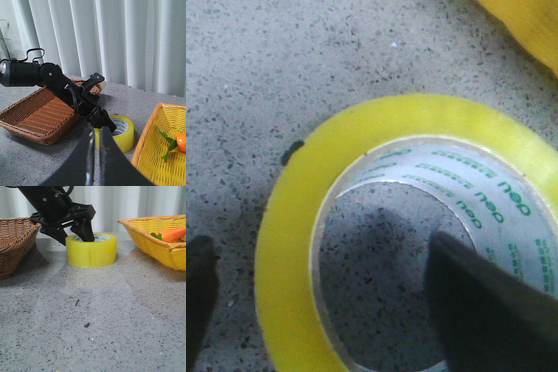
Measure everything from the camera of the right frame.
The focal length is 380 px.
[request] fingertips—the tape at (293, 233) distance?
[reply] 0.8 in
